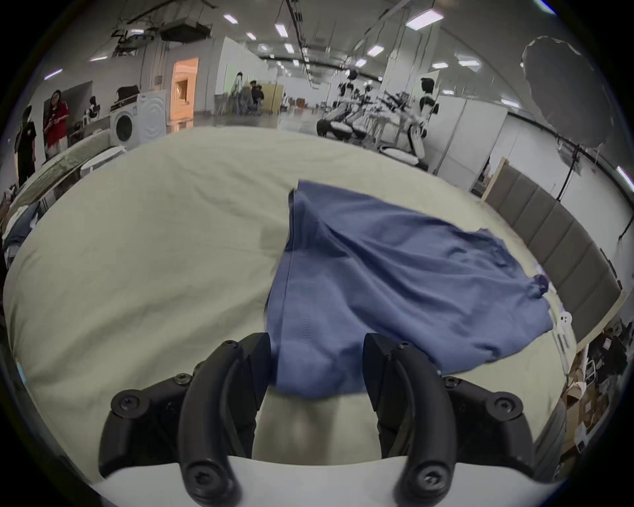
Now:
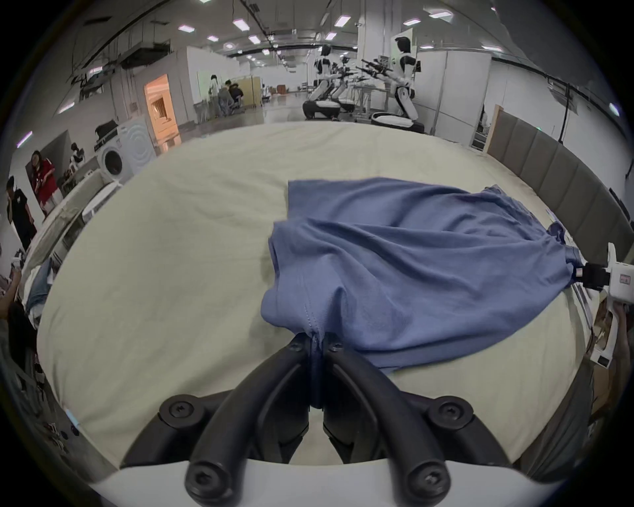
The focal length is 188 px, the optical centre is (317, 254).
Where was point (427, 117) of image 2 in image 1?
[432, 158]
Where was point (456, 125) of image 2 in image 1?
[460, 170]
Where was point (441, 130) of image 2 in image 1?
[444, 172]
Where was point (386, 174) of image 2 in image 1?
[388, 200]
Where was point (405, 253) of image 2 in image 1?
[400, 272]
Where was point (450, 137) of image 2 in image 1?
[451, 181]
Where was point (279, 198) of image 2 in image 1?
[282, 198]
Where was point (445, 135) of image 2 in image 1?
[447, 178]
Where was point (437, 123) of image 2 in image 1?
[441, 166]
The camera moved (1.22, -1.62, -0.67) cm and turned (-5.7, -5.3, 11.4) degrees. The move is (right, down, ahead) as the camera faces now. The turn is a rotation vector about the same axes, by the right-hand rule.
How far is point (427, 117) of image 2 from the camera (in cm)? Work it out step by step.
Match in image 1: (432, 158)
Lens distortion: too large to triangulate
Depth by eye ~ 251.9 cm
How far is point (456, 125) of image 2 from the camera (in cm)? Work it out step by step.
Match in image 1: (460, 170)
Lens distortion: too large to triangulate
Depth by eye ~ 189.8 cm
